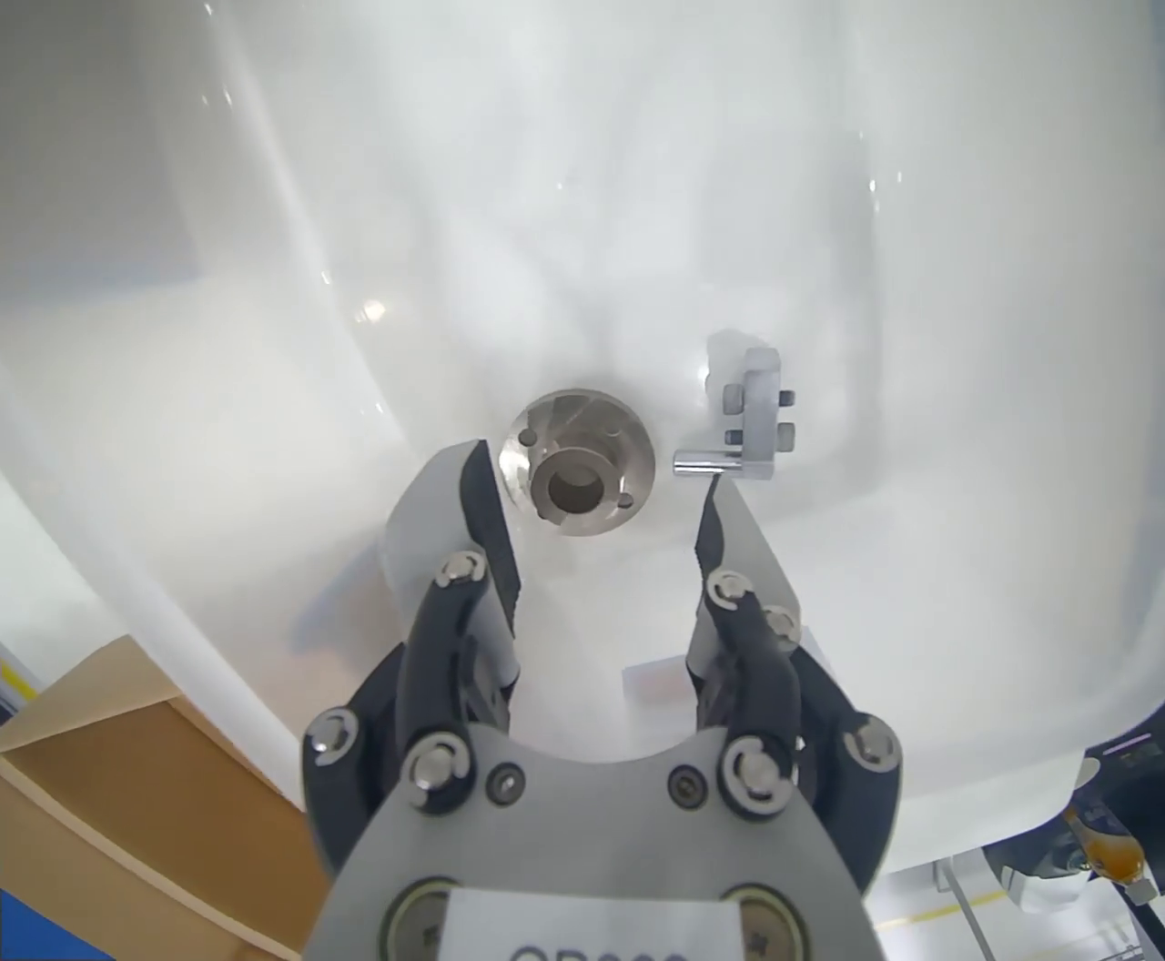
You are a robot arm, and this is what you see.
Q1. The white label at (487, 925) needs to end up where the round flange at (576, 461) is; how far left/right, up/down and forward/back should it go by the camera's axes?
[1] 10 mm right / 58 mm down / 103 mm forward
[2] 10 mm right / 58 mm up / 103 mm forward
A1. 2

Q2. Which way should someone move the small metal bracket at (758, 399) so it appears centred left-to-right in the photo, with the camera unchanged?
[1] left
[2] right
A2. 1

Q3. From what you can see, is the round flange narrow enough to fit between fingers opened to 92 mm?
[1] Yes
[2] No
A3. 1

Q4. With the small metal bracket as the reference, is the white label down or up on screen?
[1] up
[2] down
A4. 2

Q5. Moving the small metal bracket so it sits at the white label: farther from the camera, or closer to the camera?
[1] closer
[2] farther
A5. 1

